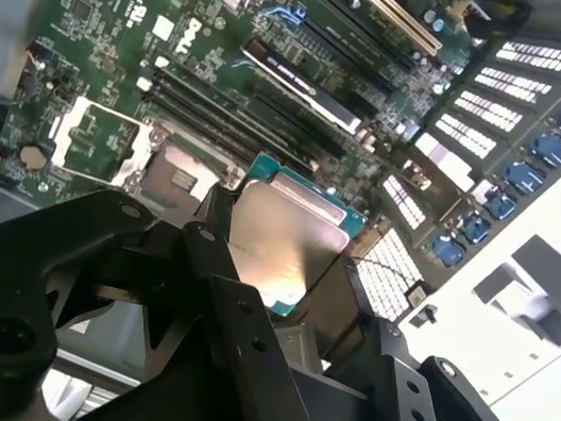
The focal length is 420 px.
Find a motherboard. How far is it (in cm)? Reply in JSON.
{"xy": [312, 84], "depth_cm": 26.3}
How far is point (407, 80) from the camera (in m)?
0.33
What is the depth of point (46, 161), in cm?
35.5
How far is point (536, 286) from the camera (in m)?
0.46
